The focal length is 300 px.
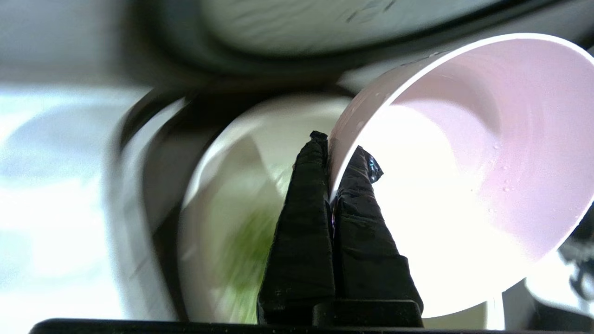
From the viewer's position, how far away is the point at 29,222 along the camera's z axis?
0.277m

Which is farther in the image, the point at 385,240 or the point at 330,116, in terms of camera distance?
the point at 330,116

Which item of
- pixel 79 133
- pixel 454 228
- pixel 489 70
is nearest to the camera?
pixel 489 70

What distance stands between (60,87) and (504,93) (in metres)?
0.417

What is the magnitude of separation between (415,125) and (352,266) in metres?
0.117

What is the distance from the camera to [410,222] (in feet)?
0.595

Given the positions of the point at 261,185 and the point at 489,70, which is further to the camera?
the point at 261,185

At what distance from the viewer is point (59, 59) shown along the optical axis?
32.7 cm

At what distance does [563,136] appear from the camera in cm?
14.9

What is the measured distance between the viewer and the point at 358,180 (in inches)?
4.24

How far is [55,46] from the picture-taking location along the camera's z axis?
315 mm

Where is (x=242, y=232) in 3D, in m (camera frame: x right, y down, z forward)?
(-0.053, 0.062, 0.289)

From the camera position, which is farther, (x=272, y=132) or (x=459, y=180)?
(x=272, y=132)

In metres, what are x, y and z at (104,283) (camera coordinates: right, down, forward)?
(-0.180, 0.109, 0.278)

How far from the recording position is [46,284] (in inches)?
10.30

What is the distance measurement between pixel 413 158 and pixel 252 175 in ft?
0.525

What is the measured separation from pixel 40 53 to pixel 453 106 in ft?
1.303

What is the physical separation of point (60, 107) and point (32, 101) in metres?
0.025

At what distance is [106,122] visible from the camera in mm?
336

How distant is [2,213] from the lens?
272 millimetres

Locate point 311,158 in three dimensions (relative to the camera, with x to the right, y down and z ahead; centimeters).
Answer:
(0.5, -0.3, 11.8)

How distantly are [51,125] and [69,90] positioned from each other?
5.0 centimetres

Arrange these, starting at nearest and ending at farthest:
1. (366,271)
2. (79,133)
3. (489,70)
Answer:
1. (366,271)
2. (489,70)
3. (79,133)
